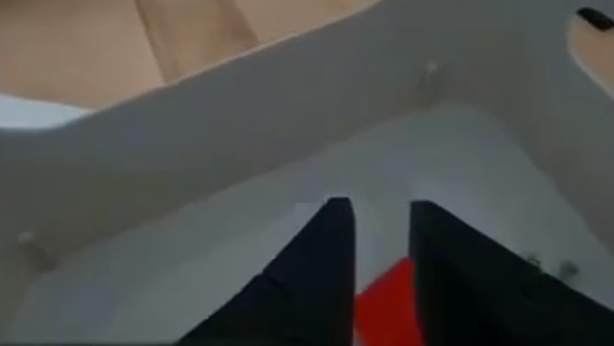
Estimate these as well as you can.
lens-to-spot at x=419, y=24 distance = 188 millimeters
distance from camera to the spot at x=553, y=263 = 180 millimeters
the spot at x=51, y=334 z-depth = 185 millimeters
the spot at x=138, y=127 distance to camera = 169 millimeters
